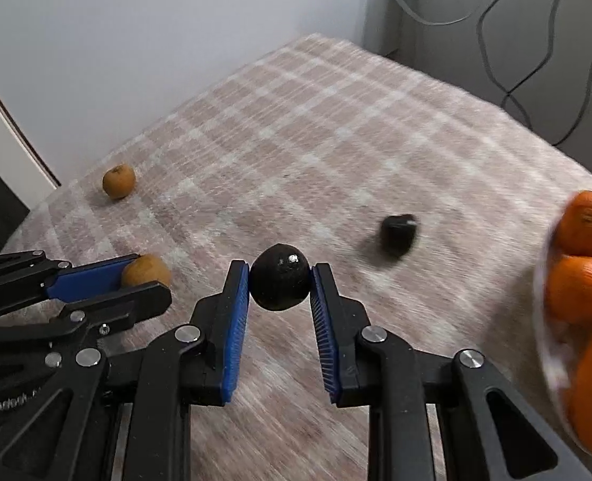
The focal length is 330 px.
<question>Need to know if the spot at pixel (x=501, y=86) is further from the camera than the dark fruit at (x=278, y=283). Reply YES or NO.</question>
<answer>YES</answer>
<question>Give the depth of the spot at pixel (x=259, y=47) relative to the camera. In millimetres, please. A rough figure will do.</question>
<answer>341</answer>
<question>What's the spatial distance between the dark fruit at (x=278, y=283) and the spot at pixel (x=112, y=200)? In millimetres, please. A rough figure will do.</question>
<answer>187</answer>
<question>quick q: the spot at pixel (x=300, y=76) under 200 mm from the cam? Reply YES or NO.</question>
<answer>NO</answer>
